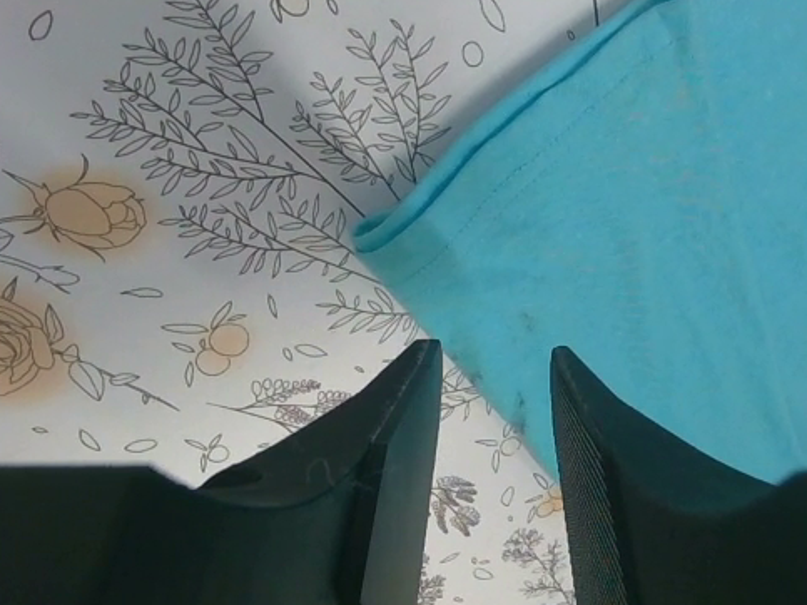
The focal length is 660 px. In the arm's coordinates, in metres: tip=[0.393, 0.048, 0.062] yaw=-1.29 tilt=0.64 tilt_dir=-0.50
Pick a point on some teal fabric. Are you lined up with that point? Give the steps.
Teal fabric: pixel (764, 198)
Going straight down, the gripper lands at: (431, 295)
Gap right in the image ≈ 0.130 m
Gap up in the image ≈ 0.006 m
Image right, in the arm's axes = (cos(yaw), sin(yaw)) = (cos(-1.29), sin(-1.29)) = (0.277, -0.961)
Image up, in the arm's axes = (-sin(yaw), cos(yaw)) = (0.961, 0.277)
Move = gap right × image right + gap up × image up = 0.130 × (0.277, -0.961) + 0.006 × (0.961, 0.277) = (0.042, -0.123) m
Target = tip + move = (0.393, 0.048) + (0.042, -0.123) = (0.435, -0.075) m
Distance to move = √(0.042² + (-0.123)²) = 0.130 m
Lined up (within 0.02 m)? 0.130 ≥ 0.02, so no
